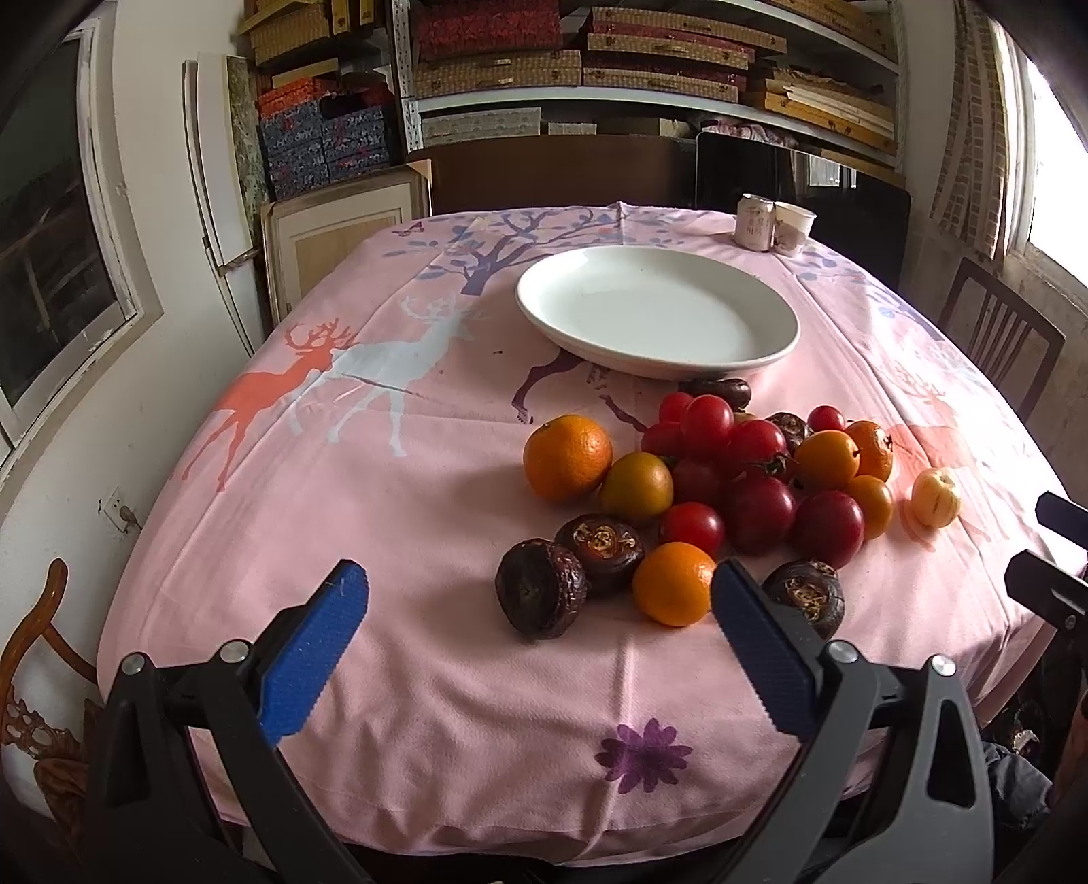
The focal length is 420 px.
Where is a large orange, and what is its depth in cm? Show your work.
Position in the image: (568, 455)
Edge pixels: (526, 477), (608, 438)
Size in pixels = √((608 − 526)² + (477 − 438)²) = 91 px
True size ≈ 4.6 cm
Depth = focal length × true size ÷ size in pixels = 420 × 4.6 ÷ 91 = 21.2 cm
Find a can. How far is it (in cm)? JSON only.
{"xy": [753, 231], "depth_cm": 55.0}
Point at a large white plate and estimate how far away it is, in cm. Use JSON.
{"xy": [640, 311], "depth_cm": 37.8}
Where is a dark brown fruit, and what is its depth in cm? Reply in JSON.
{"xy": [542, 584], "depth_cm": 15.8}
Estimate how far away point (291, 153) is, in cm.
107.4
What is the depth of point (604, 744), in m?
0.121
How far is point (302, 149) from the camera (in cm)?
107.3
